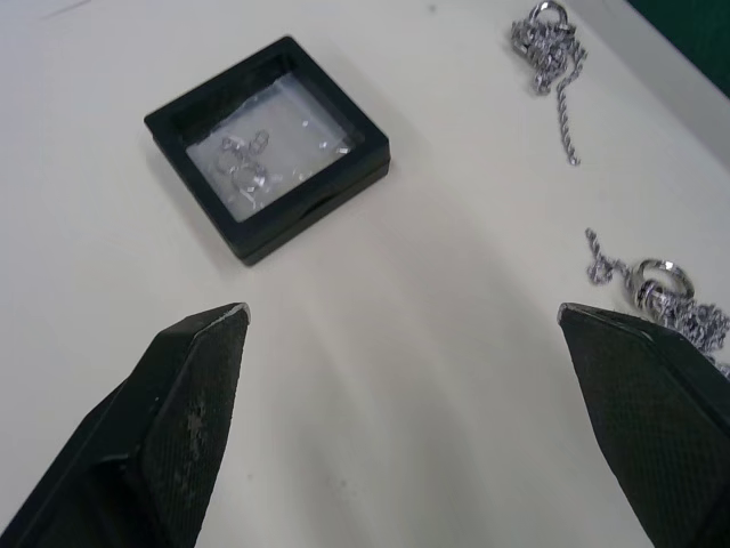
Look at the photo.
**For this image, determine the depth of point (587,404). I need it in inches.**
It's 3.6 inches away.

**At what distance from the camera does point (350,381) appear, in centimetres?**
About 15.5 centimetres.

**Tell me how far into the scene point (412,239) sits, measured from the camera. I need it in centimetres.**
It's about 17.2 centimetres away.

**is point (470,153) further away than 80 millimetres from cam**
Yes

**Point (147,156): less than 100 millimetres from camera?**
No

